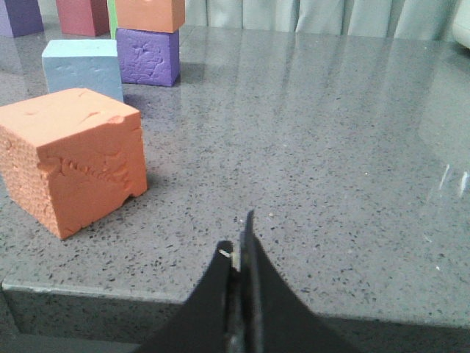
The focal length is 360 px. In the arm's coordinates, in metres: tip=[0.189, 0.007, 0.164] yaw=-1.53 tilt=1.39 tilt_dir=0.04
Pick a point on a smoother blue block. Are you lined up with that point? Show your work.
Smoother blue block: pixel (83, 68)
Where the gripper would land if lowered vertically: below the picture
Gap right in the picture ≈ -0.130 m
Gap up in the picture ≈ 0.220 m
Picture right, in the arm's axes = (cos(yaw), sin(yaw)) = (cos(-1.53), sin(-1.53)) = (0.041, -0.999)
Picture up, in the arm's axes = (-sin(yaw), cos(yaw)) = (0.999, 0.041)
Move = gap right * picture right + gap up * picture up = -0.130 * (0.041, -0.999) + 0.220 * (0.999, 0.041) = (0.214, 0.139) m
Goal = tip + move = (0.189, 0.007) + (0.214, 0.139) = (0.403, 0.146) m
Length of the move = sqrt(0.214^2 + 0.139^2) = 0.255 m
Lined up (within 0.02 m)? 0.255 >= 0.02, so no
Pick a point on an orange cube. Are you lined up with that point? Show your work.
Orange cube: pixel (74, 157)
Where the gripper would land if lowered vertically: below the picture
Gap right in the picture ≈ -0.087 m
Gap up in the picture ≈ 0.084 m
Picture right, in the arm's axes = (cos(yaw), sin(yaw)) = (cos(-1.53), sin(-1.53)) = (0.041, -0.999)
Picture up, in the arm's axes = (-sin(yaw), cos(yaw)) = (0.999, 0.041)
Move = gap right * picture right + gap up * picture up = -0.087 * (0.041, -0.999) + 0.084 * (0.999, 0.041) = (0.080, 0.090) m
Goal = tip + move = (0.189, 0.007) + (0.080, 0.090) = (0.269, 0.097) m
Length of the move = sqrt(0.080^2 + 0.090^2) = 0.120 m
Lined up (within 0.02 m)? 0.120 >= 0.02, so no
